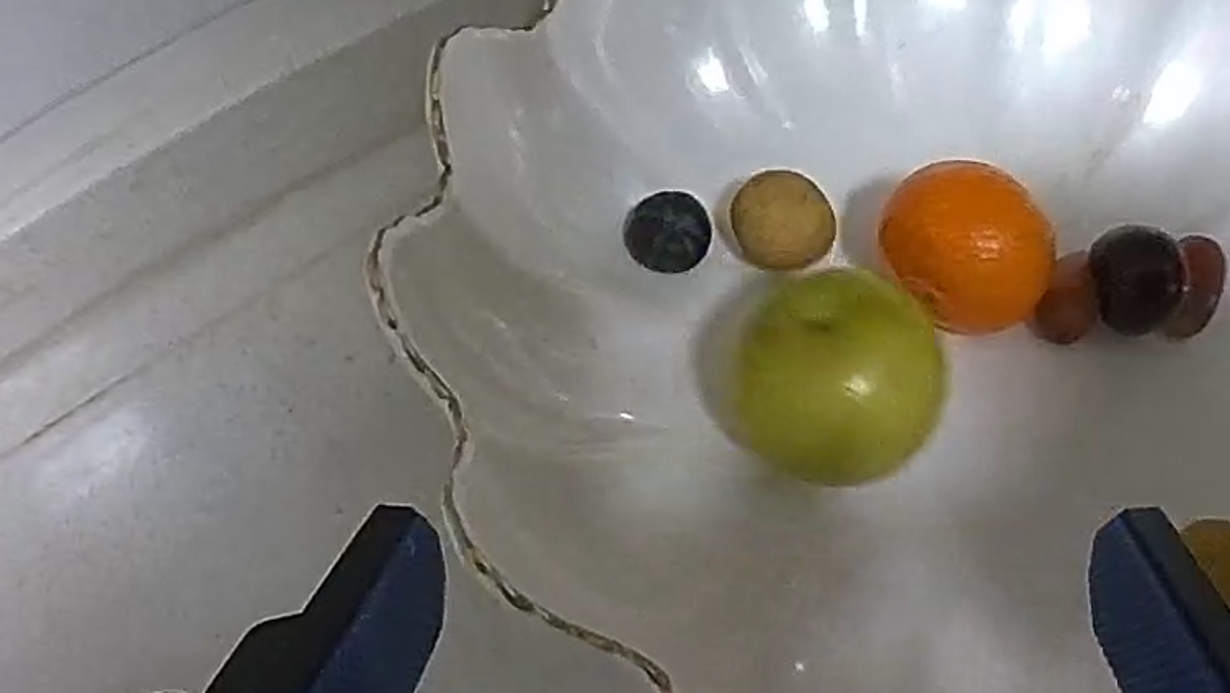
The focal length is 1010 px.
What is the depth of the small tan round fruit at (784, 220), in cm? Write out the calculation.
True size ~ 3.0 cm
Edge pixels: (726, 220), (837, 220)
Apparent size = 837 - 726 = 111 px
Distance from the camera = focal length * true size / apparent size = 1010 * 3.0 / 111 = 27.3 cm
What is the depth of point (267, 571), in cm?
21.8
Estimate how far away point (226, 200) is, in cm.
27.4
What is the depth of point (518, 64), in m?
0.243
